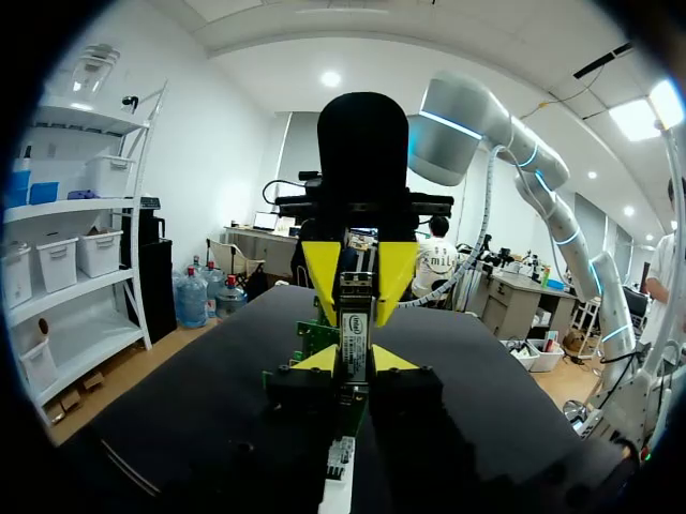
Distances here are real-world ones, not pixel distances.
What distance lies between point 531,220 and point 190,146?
14.749 feet

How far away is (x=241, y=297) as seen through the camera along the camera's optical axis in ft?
4.916

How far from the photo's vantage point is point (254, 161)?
2.780 m

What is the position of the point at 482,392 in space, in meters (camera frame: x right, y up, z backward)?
(0.231, -0.234, -0.305)

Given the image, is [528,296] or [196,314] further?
[528,296]

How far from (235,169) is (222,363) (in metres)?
2.795

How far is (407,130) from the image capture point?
146 mm

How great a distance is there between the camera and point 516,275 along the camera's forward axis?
2.196 meters

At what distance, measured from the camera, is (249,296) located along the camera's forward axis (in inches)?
82.89

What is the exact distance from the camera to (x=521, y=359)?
1.349 meters

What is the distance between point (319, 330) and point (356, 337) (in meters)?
0.079

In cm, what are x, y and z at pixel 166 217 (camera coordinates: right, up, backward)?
(-168.2, 39.5, -148.4)

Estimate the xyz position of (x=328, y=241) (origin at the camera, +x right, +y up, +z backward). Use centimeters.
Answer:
(-1.8, 1.4, -15.9)

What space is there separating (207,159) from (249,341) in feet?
7.697

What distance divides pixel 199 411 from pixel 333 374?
0.239 metres

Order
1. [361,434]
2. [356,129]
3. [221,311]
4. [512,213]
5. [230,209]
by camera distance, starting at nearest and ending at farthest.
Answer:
[356,129] → [361,434] → [221,311] → [230,209] → [512,213]

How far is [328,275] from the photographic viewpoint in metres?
0.139

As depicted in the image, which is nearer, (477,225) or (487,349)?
(487,349)

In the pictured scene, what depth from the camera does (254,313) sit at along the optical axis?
1.623ft

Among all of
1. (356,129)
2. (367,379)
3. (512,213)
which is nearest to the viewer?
(367,379)

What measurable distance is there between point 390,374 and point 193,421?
25.8cm

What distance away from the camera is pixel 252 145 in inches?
102.35

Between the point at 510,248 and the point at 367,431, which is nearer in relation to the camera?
the point at 367,431
